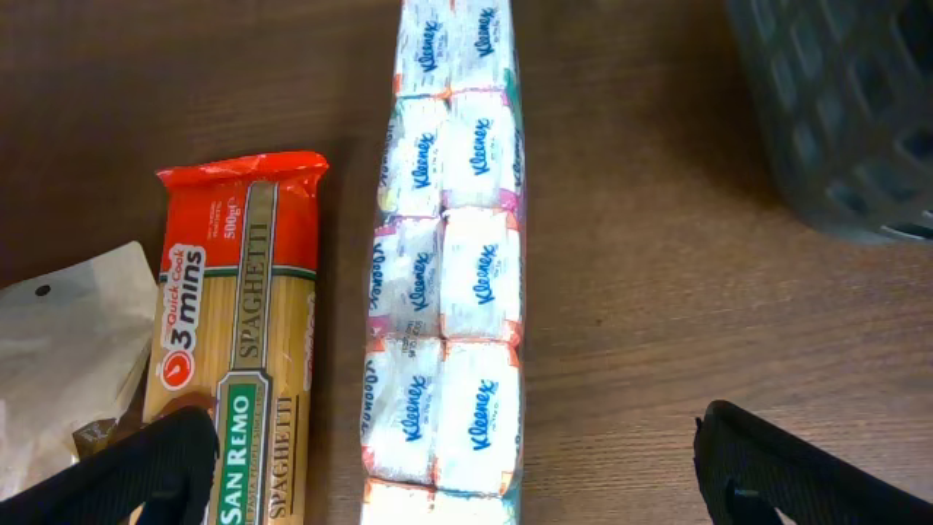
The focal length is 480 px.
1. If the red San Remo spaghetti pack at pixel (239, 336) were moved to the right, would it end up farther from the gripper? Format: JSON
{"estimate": false}
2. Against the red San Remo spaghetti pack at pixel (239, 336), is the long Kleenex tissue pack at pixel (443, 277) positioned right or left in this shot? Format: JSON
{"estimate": "right"}
